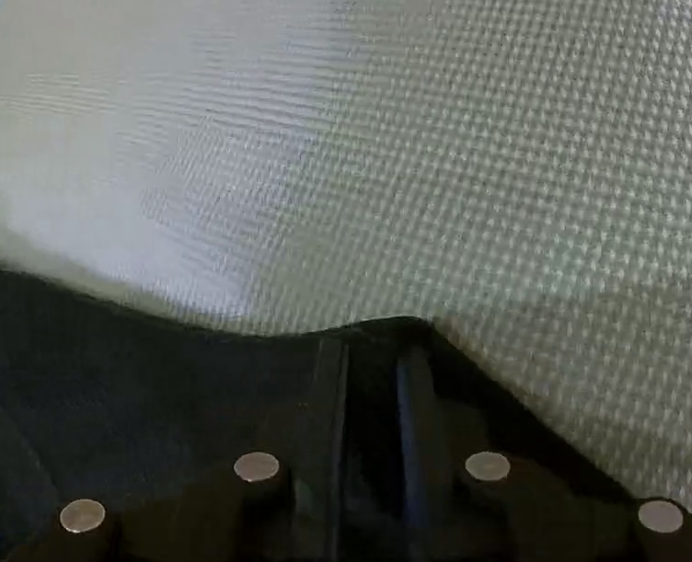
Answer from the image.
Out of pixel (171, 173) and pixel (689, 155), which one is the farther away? Pixel (171, 173).
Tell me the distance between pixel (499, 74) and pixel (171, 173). 115 mm.
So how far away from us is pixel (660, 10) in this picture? 106 mm.
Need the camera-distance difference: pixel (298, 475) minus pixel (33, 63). -218 mm.
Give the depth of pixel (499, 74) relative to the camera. 127 mm.
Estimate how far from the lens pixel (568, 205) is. 113 mm.
